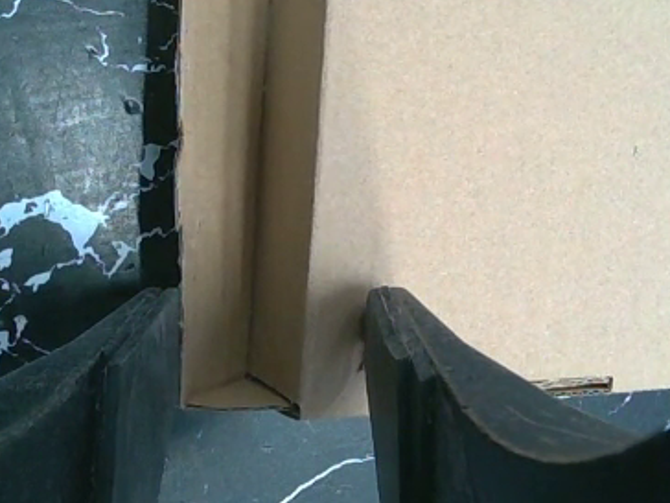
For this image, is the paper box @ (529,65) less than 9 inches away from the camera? yes
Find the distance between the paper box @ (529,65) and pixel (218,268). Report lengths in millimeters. Somewhere around 84 millimeters.
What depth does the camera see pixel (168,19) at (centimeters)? The depth is 15.7 centimeters.
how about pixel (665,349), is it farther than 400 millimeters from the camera no
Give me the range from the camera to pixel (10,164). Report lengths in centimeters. Depth: 14.4 centimeters.
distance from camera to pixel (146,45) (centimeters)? Somewhere near 15.5 centimeters.
